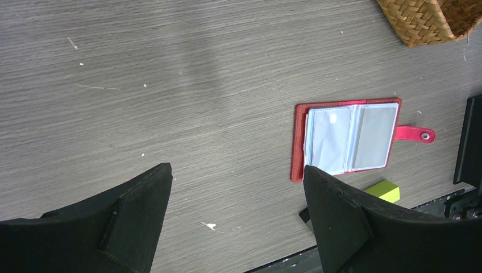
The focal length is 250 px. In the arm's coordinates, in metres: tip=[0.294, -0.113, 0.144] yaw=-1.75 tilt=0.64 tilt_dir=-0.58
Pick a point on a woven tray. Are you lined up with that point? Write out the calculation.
Woven tray: at (429, 22)
Going straight down, the gripper lands at: (204, 120)
Offset right in the picture ~ 0.227 m
Offset up in the picture ~ 0.102 m
Picture right, in the arm's axes = (cos(yaw), sin(yaw)) = (cos(-1.75), sin(-1.75)) = (-0.178, -0.984)
Picture up, in the arm's axes = (-sin(yaw), cos(yaw)) = (0.984, -0.178)
Move = offset right * picture right + offset up * picture up = 0.227 * (-0.178, -0.984) + 0.102 * (0.984, -0.178) = (0.060, -0.242) m
Goal = tip + move = (0.294, -0.113) + (0.060, -0.242) = (0.354, -0.355) m
Distance to move = sqrt(0.060**2 + (-0.242)**2) = 0.249 m
Lined up (within 0.02 m)? 0.249 >= 0.02, so no
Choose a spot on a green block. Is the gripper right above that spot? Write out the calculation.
Green block: at (385, 190)
Going straight down, the gripper lands at: (204, 120)
Offset right in the picture ~ 0.261 m
Offset up in the picture ~ -0.118 m
Picture right, in the arm's axes = (cos(yaw), sin(yaw)) = (cos(-1.75), sin(-1.75)) = (-0.178, -0.984)
Picture up, in the arm's axes = (-sin(yaw), cos(yaw)) = (0.984, -0.178)
Move = offset right * picture right + offset up * picture up = 0.261 * (-0.178, -0.984) + (-0.118) * (0.984, -0.178) = (-0.163, -0.236) m
Goal = tip + move = (0.294, -0.113) + (-0.163, -0.236) = (0.131, -0.349) m
Distance to move = sqrt((-0.163)**2 + (-0.236)**2) = 0.287 m
Lined up (within 0.02 m)? 0.287 >= 0.02, so no
